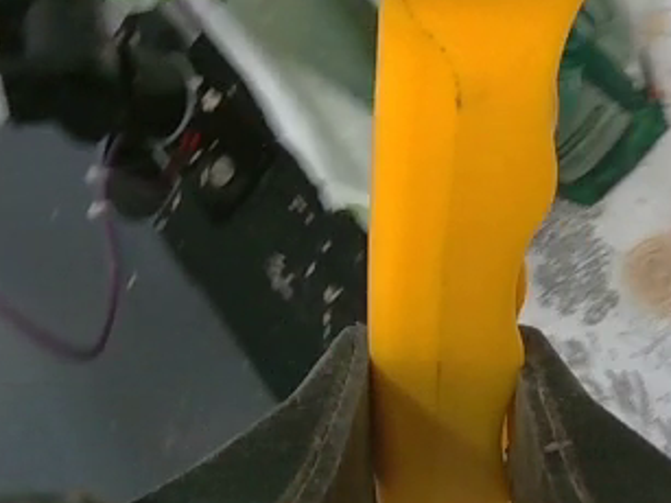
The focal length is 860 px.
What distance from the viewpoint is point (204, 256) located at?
0.615m

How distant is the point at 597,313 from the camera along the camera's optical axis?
1.397 ft

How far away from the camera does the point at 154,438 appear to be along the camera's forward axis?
633 millimetres

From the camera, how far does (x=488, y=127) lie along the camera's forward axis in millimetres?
103

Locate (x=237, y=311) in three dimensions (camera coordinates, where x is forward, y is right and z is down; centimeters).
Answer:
(59.0, -6.4, 4.0)

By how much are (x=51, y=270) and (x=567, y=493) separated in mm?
698

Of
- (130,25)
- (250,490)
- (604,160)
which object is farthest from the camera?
(130,25)

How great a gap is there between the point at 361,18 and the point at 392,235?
186mm

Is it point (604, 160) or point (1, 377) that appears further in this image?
point (1, 377)

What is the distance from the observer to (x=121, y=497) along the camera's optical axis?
650 mm

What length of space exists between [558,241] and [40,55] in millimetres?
314

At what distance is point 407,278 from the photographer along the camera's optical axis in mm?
116

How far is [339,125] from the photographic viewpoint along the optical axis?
12.20 inches

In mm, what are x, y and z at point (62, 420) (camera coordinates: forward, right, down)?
(704, -209, 131)

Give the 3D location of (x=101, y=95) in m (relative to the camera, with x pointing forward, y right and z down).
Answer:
(0.549, -0.142, -0.096)

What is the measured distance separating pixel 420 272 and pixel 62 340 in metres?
0.641

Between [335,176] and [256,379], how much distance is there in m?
0.302

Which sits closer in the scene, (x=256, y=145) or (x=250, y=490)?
(x=250, y=490)

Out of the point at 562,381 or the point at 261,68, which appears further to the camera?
the point at 261,68

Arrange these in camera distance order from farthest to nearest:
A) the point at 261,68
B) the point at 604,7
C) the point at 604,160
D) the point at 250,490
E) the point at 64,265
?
the point at 64,265, the point at 604,160, the point at 604,7, the point at 261,68, the point at 250,490

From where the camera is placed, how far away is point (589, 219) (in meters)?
0.433

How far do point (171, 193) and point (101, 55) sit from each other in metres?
0.135

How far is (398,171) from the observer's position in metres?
0.108
